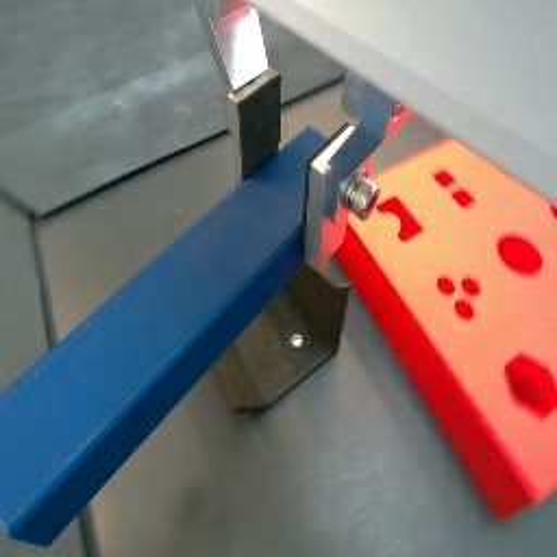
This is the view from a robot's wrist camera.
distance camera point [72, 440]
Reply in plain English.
4.1 inches or so.
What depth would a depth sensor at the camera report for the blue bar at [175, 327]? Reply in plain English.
The camera is 4.7 inches from the blue bar at [175, 327].
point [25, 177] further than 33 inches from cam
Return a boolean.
False
